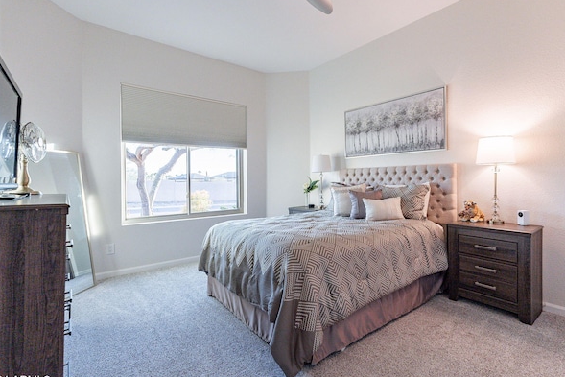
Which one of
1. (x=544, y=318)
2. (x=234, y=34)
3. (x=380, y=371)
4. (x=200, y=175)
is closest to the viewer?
(x=380, y=371)

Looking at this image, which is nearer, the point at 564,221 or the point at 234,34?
the point at 564,221

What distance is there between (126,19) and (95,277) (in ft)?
9.75

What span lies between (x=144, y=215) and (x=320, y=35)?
11.0 ft

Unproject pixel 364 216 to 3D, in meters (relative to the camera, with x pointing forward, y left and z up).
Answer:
(3.06, -0.90, -0.30)

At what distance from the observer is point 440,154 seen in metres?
3.15

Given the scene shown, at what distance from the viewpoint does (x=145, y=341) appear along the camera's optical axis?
2069 millimetres

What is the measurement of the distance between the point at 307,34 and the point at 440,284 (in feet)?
10.7

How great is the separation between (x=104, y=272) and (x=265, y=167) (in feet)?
8.98

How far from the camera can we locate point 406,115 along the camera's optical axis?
343 centimetres

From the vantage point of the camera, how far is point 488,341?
1.95 meters

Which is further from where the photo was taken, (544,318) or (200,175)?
(200,175)

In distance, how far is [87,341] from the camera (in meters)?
2.06

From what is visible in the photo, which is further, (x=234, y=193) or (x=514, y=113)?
(x=234, y=193)

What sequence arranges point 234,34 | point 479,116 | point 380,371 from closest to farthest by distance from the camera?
point 380,371 < point 479,116 < point 234,34

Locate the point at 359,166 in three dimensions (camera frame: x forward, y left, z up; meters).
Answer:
(4.03, -1.10, 0.31)

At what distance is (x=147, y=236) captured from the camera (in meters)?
3.82

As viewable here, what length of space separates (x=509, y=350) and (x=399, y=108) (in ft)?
8.69

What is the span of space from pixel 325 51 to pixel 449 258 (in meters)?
3.14

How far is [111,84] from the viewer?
11.7 ft

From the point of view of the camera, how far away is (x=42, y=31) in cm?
298

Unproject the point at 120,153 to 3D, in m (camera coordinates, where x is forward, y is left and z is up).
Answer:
(3.65, 2.05, 0.45)

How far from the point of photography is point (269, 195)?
493 centimetres
